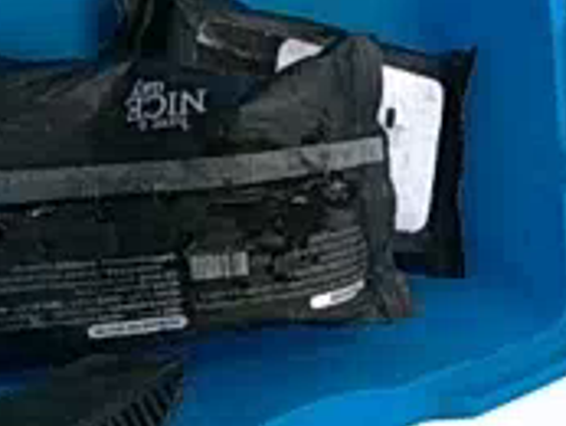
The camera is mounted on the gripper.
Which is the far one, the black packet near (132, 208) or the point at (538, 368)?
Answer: the point at (538, 368)
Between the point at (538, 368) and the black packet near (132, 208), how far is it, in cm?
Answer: about 13.6 centimeters
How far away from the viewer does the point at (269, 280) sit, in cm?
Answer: about 20.0 centimeters
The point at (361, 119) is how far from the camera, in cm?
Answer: about 21.8 centimeters
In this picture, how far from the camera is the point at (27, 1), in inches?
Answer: about 8.8 inches
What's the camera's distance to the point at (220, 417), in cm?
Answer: about 18.6 centimeters
